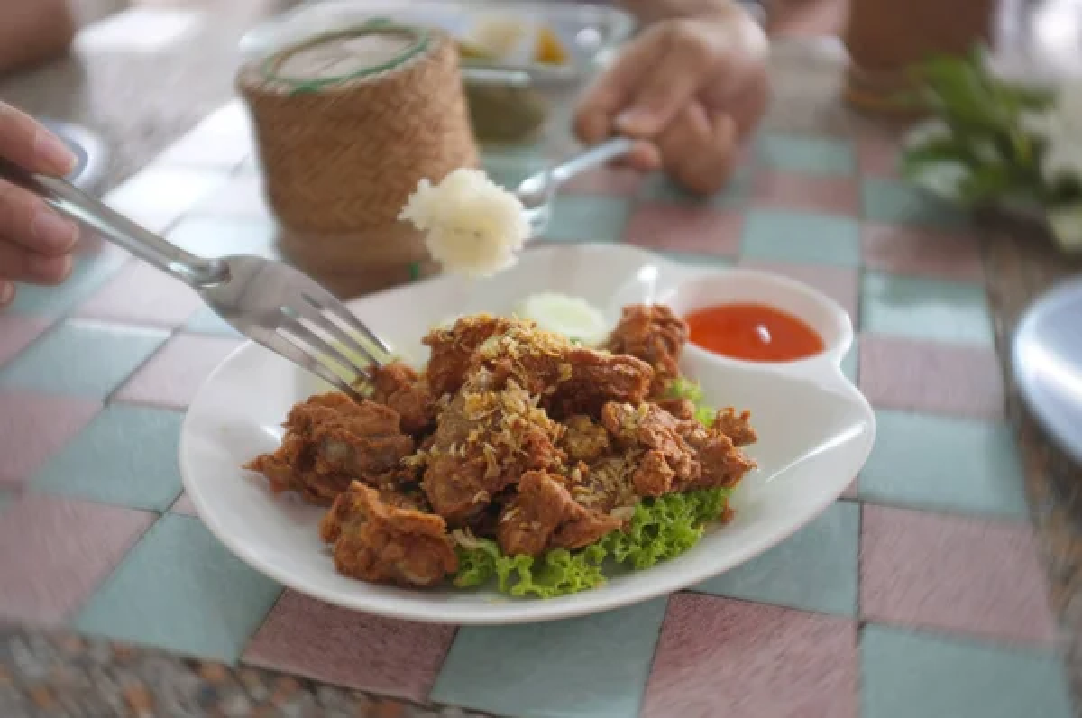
Q1. Teleop here, how wide is the woven bamboo basket at (356, 148) so I can set the jaws? Answer in millimeters.
A1. 127 millimetres.

Q2. The fried food at (504, 444), length end to end? Answer in millimeters.
A2. 176 millimetres.

Q3. Could you work out the distance between the fried food at (504, 444) and the crispy fried meat at (563, 370)? Answer in millimeters.
A3. 45 millimetres.

Q4. Compare the depth of the woven bamboo basket at (356, 148) and the crispy fried meat at (563, 370). Which is farther?
A4. The woven bamboo basket.

